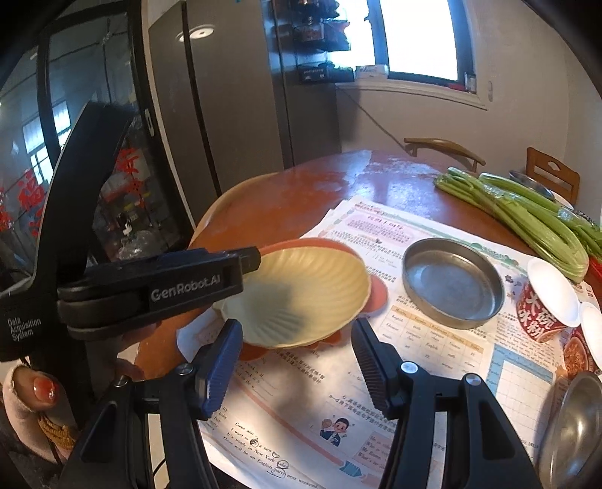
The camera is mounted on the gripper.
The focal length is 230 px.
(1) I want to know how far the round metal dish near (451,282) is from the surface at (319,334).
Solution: roughly 18 cm
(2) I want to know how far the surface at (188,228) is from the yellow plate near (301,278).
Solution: roughly 168 cm
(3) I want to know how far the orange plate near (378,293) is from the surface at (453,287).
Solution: roughly 11 cm
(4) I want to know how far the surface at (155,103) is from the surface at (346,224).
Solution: roughly 152 cm
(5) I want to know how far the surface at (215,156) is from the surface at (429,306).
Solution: roughly 119 cm
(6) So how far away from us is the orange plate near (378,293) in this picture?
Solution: roughly 21 cm
